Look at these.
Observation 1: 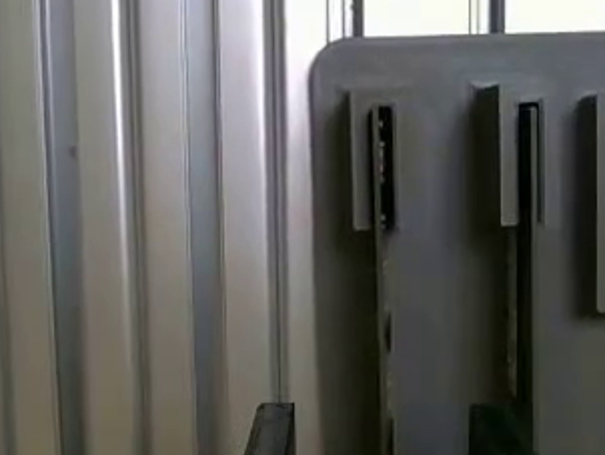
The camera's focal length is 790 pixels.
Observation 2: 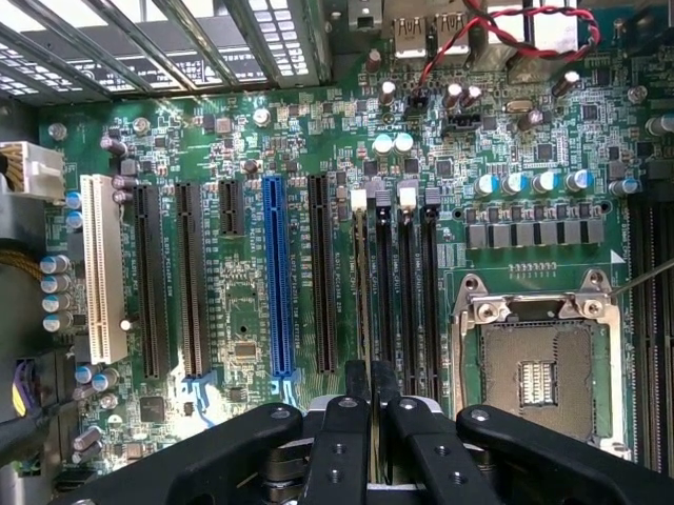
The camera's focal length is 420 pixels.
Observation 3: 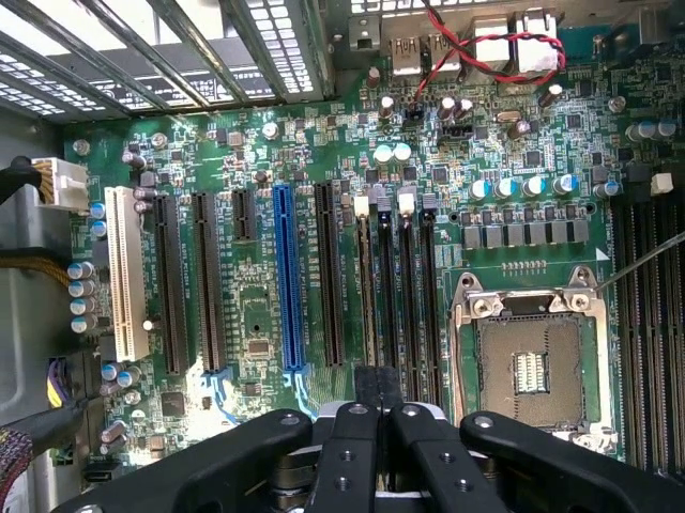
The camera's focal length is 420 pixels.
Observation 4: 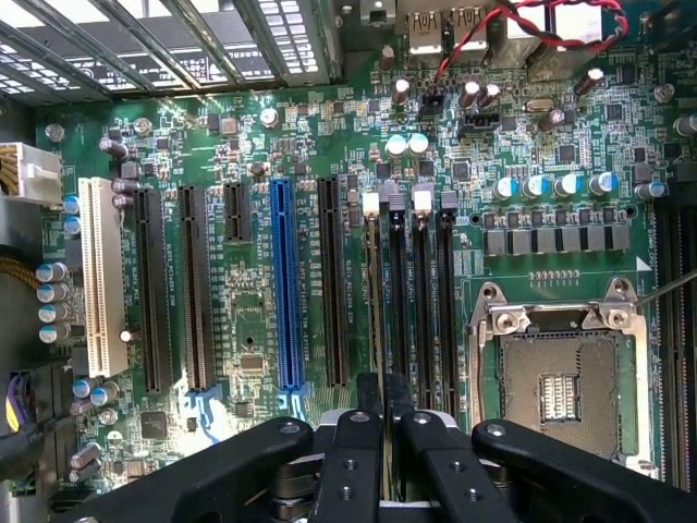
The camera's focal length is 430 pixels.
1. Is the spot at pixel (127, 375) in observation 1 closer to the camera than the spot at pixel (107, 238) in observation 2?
no
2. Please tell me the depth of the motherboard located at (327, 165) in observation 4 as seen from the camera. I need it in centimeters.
19.2
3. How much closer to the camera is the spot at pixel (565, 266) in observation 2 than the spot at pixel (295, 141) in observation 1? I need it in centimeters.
3.4
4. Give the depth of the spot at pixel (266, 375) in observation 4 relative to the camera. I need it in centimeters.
19.6
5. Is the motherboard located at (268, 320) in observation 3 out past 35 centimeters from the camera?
no
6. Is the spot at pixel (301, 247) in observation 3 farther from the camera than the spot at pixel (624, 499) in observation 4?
yes
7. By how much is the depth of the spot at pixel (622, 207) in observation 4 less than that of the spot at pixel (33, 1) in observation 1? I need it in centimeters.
3.7
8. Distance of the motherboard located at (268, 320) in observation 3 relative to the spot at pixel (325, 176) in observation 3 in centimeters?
7.9
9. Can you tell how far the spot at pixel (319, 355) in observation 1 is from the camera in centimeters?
22.7
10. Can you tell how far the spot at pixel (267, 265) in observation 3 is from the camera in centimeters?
21.7
